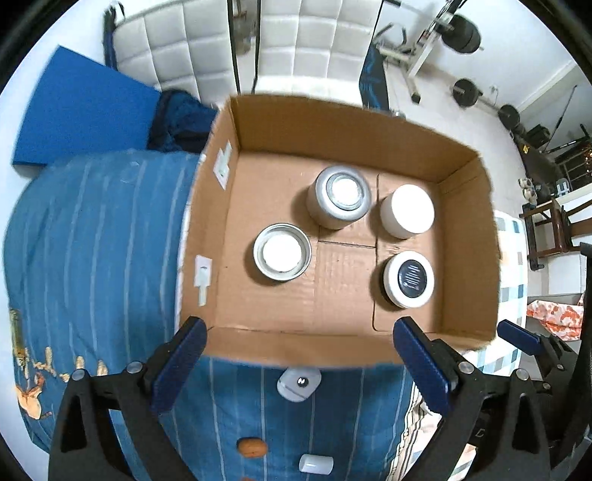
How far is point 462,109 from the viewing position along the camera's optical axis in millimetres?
1427

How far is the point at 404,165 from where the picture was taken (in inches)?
12.50

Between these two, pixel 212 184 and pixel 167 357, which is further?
pixel 212 184

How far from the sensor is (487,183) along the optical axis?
8.53 inches

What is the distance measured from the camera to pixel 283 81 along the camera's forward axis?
2.408ft

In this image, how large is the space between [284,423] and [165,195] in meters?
0.36

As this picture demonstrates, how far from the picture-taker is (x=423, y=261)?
264mm

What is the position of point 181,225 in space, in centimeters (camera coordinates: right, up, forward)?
(-15.5, 2.1, 28.8)

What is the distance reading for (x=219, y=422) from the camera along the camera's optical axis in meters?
0.24

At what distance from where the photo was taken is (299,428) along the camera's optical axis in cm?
24.9

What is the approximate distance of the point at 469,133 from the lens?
136.2cm

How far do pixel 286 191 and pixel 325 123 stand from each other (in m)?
0.10

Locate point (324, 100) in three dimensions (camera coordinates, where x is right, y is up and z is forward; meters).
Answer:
(0.032, 0.159, 0.228)

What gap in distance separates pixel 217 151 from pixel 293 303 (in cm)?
20.1

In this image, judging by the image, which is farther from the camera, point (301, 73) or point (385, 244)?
point (301, 73)

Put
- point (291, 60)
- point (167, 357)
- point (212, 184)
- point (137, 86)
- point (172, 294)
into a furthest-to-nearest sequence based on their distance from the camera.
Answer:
point (291, 60)
point (137, 86)
point (172, 294)
point (212, 184)
point (167, 357)

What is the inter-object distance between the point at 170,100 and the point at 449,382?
839 millimetres

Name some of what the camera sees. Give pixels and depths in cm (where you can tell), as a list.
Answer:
- tall silver jar (340, 196): 25.9 cm
- black label (409, 279): 25.8 cm
- blue striped bedspread (89, 259)
- white jar (408, 210): 27.3 cm
- open cardboard box (335, 349): 20.8 cm
- small silver-rimmed jar (282, 253): 26.3 cm
